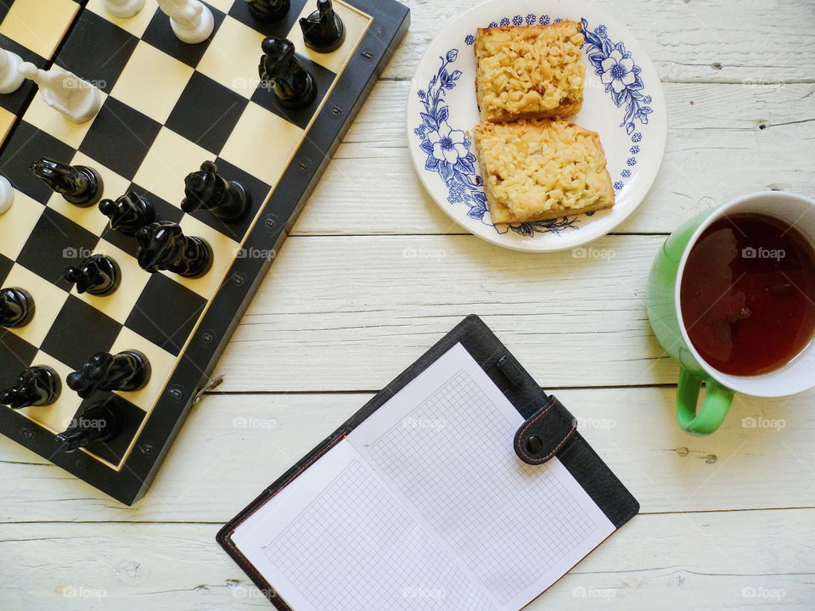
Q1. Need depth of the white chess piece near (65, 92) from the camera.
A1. 46.8 cm.

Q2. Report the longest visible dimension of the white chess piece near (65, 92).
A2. 5.1 cm.

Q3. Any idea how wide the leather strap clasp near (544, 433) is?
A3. 2.5 cm.

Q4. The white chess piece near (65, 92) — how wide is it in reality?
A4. 2.3 cm.

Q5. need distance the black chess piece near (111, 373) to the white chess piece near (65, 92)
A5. 16.0 cm.

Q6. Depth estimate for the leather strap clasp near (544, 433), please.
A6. 48.1 cm.

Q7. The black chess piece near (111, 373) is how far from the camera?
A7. 45.4 cm.

